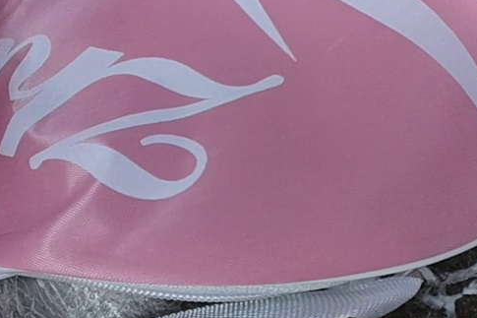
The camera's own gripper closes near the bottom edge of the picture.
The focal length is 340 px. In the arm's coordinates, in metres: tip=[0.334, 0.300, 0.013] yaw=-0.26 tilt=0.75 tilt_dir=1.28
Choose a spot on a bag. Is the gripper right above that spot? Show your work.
Bag: pixel (261, 108)
Where the gripper would land: (287, 309)
Offset right in the picture ≈ -0.008 m
Offset up in the picture ≈ 0.063 m
Picture right, in the arm's axes = (cos(yaw), sin(yaw)) = (cos(-0.26), sin(-0.26)) = (0.966, -0.257)
Picture up, in the arm's axes = (-sin(yaw), cos(yaw)) = (0.257, 0.966)
Move = offset right × picture right + offset up × picture up = -0.008 × (0.966, -0.257) + 0.063 × (0.257, 0.966) = (0.008, 0.063) m
New position = tip + move = (0.334, 0.300) + (0.008, 0.063) = (0.342, 0.363) m
Length of the move = √(0.008² + 0.063²) = 0.064 m
Lined up (within 0.02 m)? 0.064 ≥ 0.02, so no
